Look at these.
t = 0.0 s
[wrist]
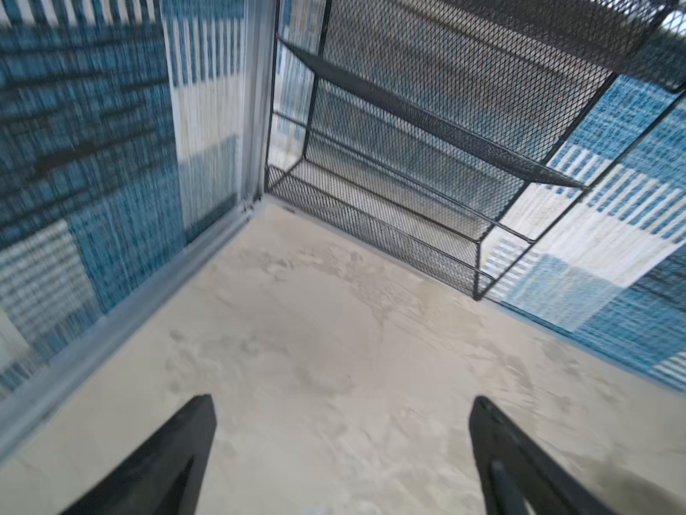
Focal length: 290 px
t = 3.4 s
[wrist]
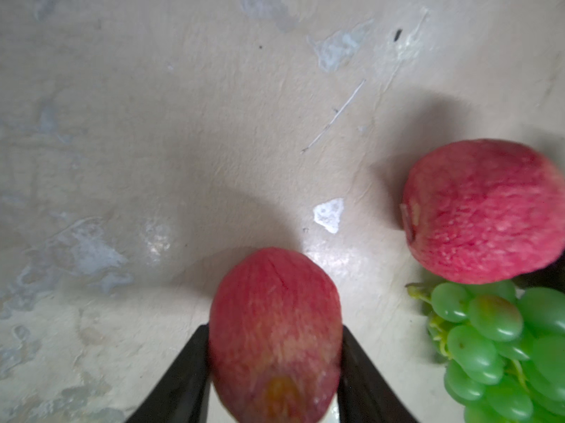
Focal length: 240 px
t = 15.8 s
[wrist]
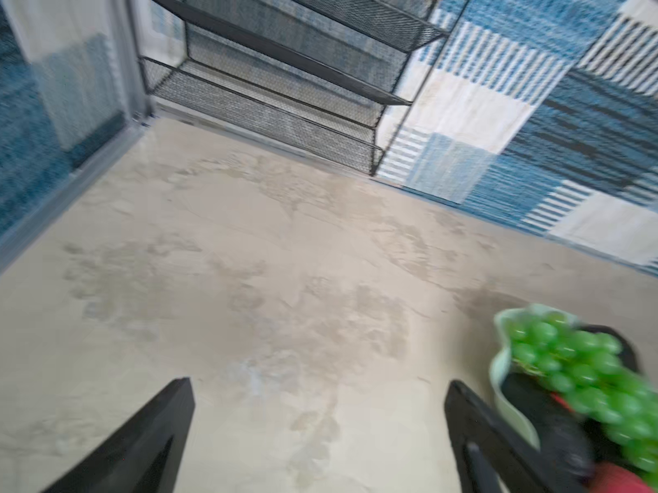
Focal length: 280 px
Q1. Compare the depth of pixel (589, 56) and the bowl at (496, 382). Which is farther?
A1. pixel (589, 56)

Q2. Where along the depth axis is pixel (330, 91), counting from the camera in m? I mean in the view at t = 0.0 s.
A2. approximately 0.417 m

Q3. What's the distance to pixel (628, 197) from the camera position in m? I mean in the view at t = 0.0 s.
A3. approximately 0.394 m

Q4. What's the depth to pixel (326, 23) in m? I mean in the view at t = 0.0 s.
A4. approximately 0.373 m

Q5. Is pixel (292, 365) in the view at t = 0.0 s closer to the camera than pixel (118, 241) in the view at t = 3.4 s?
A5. no

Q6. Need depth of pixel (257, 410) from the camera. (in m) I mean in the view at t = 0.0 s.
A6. approximately 0.296 m

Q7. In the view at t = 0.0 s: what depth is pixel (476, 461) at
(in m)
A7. approximately 0.093 m

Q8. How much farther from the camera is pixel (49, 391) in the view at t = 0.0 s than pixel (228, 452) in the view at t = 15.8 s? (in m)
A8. 0.046 m

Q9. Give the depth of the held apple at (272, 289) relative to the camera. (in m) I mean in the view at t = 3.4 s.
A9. approximately 0.079 m

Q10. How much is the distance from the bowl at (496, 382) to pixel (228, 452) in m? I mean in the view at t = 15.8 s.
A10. approximately 0.262 m

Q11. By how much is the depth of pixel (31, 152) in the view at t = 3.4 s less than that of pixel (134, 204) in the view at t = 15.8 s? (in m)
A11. 0.251 m

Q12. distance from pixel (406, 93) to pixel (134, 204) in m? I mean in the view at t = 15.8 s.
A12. approximately 0.433 m

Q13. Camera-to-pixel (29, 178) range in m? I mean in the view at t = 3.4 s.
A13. approximately 0.088 m

